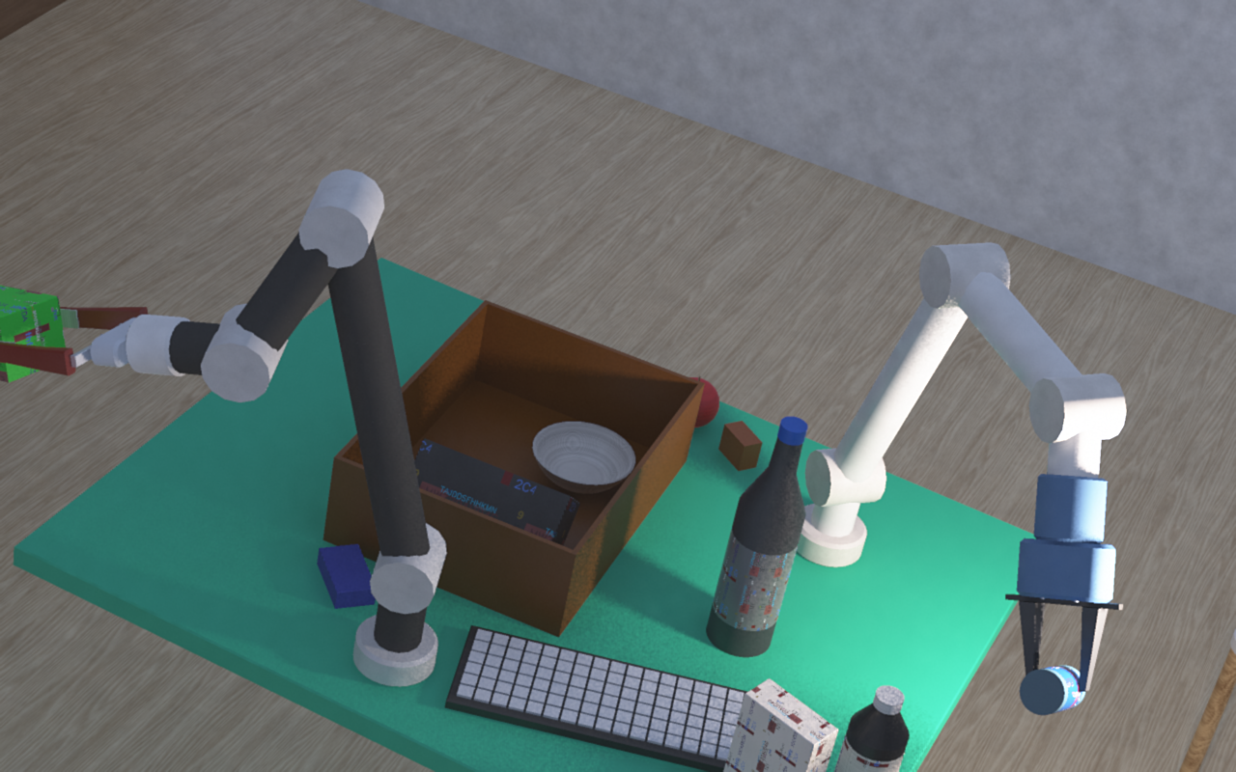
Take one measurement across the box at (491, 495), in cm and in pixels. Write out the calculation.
Real size ≈ 5.4 cm
Opposite edges: (484, 513), (502, 469)
Size in the image = √((502 − 484)² + (513 − 469)²) = 48 px
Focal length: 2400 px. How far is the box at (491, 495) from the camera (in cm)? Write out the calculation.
Depth = focal length × real size / size in the image = 2400 × 5.4 / 48 = 270.0 cm
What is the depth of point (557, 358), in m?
3.005
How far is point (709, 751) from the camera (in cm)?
255.9
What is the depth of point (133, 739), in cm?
375.6
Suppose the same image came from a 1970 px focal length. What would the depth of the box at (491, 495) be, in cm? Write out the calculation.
Depth = focal length × real size / size in the image = 1970 × 5.4 / 48 = 221.6 cm
